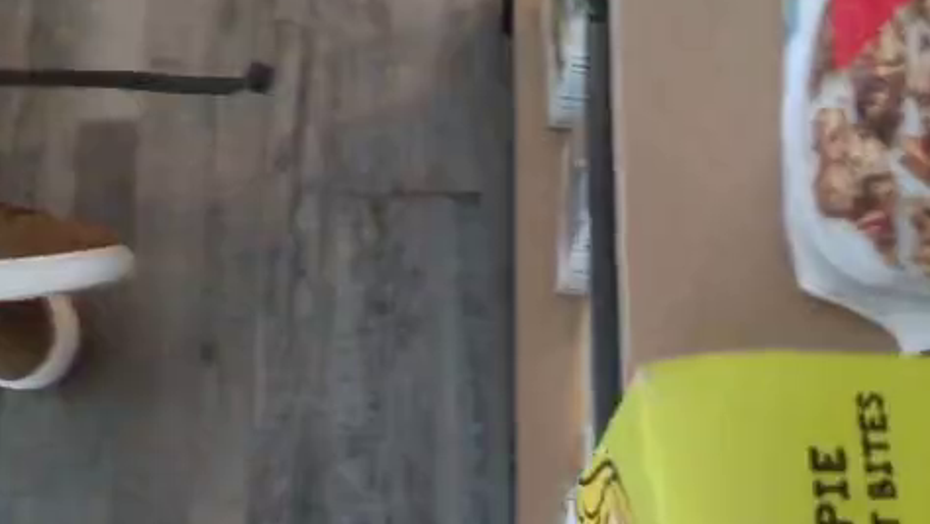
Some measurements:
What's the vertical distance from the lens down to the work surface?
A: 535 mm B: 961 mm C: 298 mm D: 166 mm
C
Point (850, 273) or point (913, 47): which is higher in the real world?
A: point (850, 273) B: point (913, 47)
B
